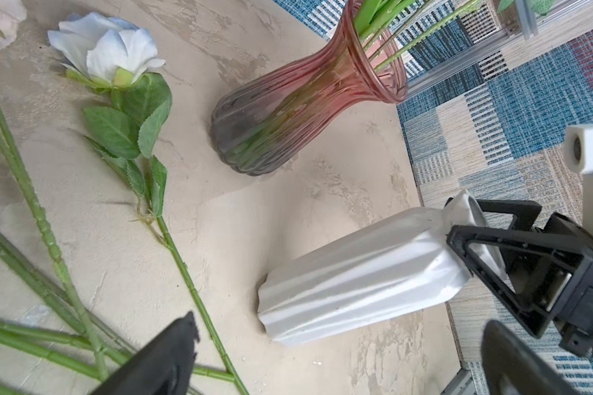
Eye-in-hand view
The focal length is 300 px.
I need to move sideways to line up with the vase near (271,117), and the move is 67 millimetres to the left.
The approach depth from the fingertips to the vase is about 241 millimetres.
